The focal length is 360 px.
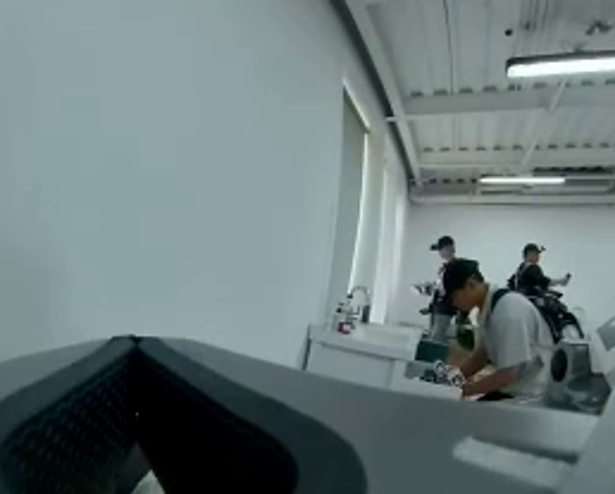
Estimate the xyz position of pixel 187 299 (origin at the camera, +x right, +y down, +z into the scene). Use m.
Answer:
(-0.308, 0.149, 0.941)

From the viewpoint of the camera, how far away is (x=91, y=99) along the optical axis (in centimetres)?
55.8

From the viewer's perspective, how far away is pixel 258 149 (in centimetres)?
123.9

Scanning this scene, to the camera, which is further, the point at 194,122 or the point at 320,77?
the point at 320,77

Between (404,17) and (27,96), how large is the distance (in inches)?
107.71

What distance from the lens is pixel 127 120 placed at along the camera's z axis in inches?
25.82

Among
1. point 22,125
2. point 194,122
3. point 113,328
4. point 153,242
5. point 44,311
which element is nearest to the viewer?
point 22,125

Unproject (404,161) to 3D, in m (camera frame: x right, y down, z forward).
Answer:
(1.421, -1.174, 5.430)

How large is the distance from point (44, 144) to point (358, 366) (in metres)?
1.676

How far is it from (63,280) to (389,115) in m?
3.926

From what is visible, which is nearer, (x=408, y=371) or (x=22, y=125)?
(x=22, y=125)

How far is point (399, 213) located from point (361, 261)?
175.5cm

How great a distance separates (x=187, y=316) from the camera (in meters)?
0.949

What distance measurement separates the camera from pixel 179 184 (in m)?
0.853

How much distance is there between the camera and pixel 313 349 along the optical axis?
189.5cm

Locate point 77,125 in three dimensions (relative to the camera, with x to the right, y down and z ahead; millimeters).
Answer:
(-410, -220, 538)

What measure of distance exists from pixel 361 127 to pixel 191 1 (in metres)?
2.910

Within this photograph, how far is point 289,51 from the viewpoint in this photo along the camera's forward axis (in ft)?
4.809

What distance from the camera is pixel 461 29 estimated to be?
2560mm

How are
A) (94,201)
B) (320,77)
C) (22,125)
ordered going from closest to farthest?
(22,125)
(94,201)
(320,77)

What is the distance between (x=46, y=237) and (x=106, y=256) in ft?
0.495

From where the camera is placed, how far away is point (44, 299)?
0.526 m

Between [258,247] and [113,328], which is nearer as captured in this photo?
[113,328]
